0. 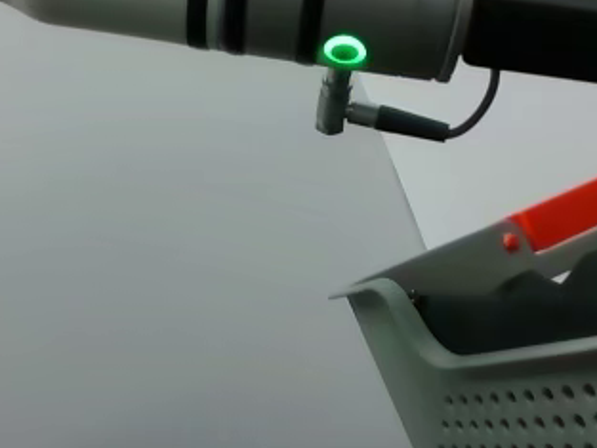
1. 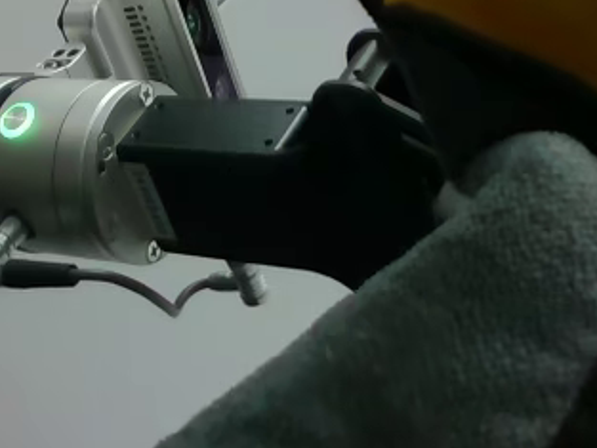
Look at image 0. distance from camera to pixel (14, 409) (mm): 764
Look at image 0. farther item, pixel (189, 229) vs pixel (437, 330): pixel (189, 229)
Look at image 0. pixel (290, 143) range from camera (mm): 891
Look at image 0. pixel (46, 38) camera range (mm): 816
